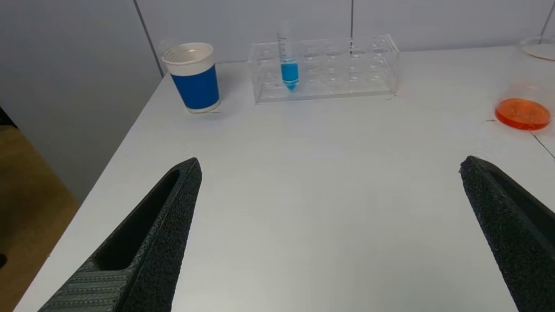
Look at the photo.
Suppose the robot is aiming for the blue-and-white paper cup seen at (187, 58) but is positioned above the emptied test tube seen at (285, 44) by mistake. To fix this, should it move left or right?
Left.

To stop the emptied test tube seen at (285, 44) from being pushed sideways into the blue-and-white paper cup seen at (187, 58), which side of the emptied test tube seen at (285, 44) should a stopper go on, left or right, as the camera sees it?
Left.

